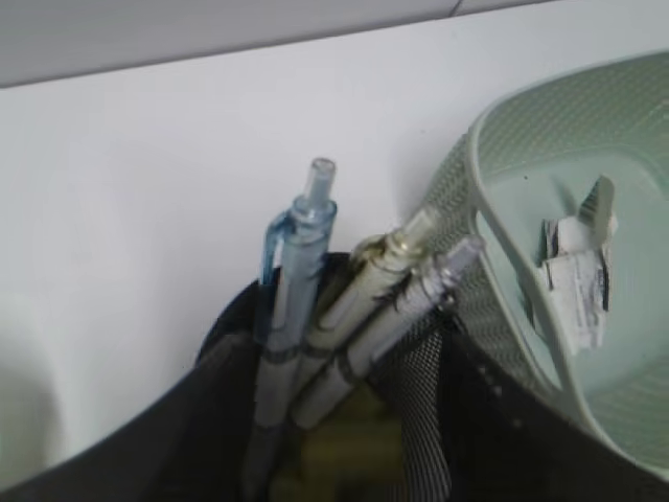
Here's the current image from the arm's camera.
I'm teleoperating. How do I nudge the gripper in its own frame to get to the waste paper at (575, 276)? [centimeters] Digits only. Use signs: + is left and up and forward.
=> -12.1, -4.5, 14.0
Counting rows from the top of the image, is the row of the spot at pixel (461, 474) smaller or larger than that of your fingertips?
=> larger
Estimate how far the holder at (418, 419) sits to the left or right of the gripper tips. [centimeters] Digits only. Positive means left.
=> -2.3
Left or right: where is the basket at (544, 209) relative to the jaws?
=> right
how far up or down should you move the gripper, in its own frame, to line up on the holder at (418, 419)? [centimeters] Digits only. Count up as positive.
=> -3.7
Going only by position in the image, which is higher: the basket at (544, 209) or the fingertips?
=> the basket at (544, 209)
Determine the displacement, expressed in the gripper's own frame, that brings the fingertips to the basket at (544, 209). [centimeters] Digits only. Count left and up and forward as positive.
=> -11.6, -2.2, 18.0
